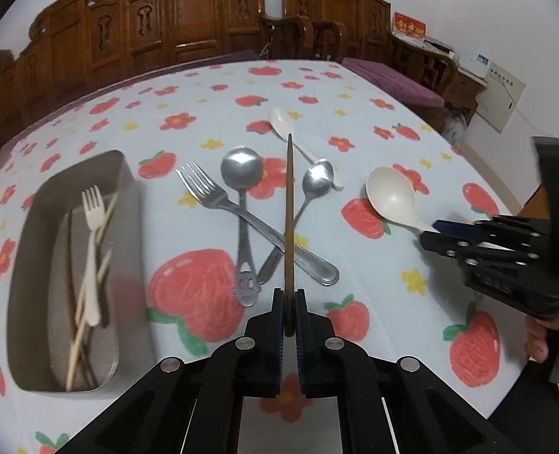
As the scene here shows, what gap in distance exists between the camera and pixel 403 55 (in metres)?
1.02

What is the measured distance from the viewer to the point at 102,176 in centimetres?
20.0

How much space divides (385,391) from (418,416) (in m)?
0.02

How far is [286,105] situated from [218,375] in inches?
15.24

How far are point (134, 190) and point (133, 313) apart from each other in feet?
0.40

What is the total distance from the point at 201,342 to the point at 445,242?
8.08 inches

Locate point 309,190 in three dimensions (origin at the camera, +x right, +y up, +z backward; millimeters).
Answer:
(29, 36, -234)

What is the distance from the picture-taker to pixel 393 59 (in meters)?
1.10

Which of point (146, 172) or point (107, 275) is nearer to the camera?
point (107, 275)

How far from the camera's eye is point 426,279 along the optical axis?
0.609 feet

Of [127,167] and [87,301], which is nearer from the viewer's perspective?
[87,301]

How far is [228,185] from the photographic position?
9.33 inches

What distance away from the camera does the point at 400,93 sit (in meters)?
0.79

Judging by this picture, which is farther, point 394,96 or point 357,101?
point 394,96

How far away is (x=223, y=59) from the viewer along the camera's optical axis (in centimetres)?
90.1

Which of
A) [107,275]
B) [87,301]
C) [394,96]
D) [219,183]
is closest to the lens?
[87,301]

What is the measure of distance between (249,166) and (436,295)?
215mm

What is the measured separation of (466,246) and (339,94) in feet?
1.28

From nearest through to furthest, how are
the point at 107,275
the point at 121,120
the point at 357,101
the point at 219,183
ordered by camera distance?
the point at 107,275 → the point at 219,183 → the point at 121,120 → the point at 357,101

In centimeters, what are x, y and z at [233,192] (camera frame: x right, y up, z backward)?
(-4.5, 3.4, -23.3)

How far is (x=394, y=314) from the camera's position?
166 mm

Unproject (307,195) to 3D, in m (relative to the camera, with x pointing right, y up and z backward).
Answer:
(0.027, 0.031, -0.235)

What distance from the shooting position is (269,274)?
0.18 m
